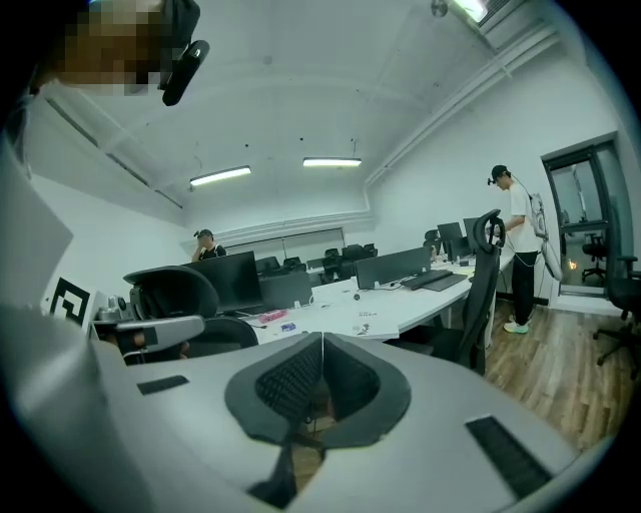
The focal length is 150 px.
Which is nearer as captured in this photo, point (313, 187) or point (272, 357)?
point (272, 357)

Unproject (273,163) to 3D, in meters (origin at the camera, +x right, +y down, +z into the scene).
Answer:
(-1.145, -2.166, 3.101)

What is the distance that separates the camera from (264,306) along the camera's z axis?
102.8 centimetres

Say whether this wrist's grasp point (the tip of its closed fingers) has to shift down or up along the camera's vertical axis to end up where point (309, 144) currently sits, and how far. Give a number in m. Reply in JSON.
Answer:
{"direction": "up", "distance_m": 2.425}

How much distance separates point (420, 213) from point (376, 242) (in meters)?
1.815

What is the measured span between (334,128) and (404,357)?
11.381 ft

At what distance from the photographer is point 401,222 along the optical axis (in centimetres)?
328.3

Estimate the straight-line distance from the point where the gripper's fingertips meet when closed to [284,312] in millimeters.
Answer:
964

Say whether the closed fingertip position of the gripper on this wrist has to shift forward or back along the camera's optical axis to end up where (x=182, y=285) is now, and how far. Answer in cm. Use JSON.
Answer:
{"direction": "forward", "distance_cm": 18.2}

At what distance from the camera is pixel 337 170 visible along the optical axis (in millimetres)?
3811

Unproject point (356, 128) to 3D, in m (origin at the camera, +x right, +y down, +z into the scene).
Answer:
(0.649, -2.561, 2.457)

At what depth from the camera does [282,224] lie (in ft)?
12.082

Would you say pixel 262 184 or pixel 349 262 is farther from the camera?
pixel 262 184

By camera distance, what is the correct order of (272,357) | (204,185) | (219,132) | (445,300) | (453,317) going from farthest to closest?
(204,185), (219,132), (453,317), (445,300), (272,357)

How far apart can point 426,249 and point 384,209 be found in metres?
2.821

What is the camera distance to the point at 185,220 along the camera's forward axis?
3.141 meters

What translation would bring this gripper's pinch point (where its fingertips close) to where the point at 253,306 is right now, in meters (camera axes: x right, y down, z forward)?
(-0.443, 0.263, 0.802)

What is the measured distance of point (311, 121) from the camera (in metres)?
2.189

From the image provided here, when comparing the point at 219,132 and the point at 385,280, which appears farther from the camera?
the point at 219,132

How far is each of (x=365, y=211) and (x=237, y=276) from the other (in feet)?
12.479

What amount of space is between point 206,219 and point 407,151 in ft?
15.883

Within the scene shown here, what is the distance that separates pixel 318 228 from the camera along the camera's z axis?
4275 mm

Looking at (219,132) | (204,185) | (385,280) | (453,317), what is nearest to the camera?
(385,280)

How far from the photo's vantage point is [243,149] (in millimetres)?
2473

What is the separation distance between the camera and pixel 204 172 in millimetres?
2687

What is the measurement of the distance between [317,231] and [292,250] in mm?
924

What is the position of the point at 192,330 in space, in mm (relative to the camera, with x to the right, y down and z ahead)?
(-153, 85, 135)
